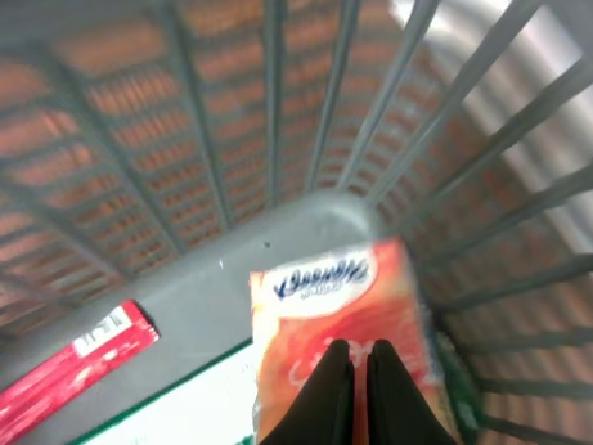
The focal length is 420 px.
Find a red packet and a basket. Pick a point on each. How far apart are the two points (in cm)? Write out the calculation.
Red packet: at (63, 367), depth ≈ 26.0 cm
Basket: at (521, 214), depth ≈ 21.3 cm
Difference across the image ≈ 28.6 cm
Depth difference = 26.0 − 21.3 = 4.7 cm
Total distance = √(difference across the image² + depth difference²) = √(28.6² + 4.7²) = 29.0 cm
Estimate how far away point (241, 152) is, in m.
0.220
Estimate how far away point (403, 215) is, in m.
0.302
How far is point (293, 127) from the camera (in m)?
0.230
